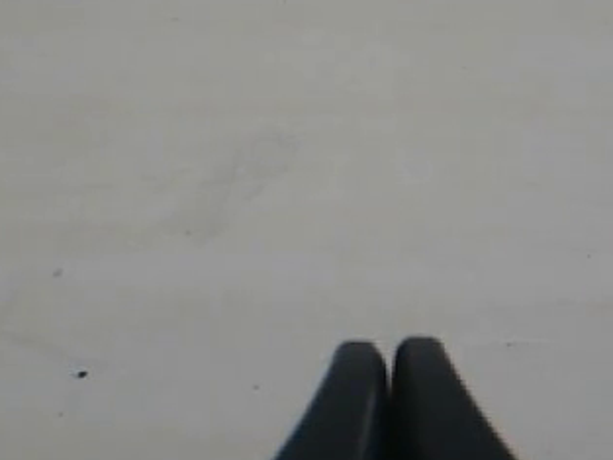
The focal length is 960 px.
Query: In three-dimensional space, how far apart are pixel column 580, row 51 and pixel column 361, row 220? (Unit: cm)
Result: 18.1 cm.
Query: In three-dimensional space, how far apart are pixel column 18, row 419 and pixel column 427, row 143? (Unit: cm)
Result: 21.2 cm.
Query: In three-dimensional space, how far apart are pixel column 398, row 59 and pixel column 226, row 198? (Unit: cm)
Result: 14.1 cm.
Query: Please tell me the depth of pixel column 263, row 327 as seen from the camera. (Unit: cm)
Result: 36.7 cm.
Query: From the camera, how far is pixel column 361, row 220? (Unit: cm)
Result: 41.1 cm.
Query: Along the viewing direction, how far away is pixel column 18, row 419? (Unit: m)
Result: 0.345 m.
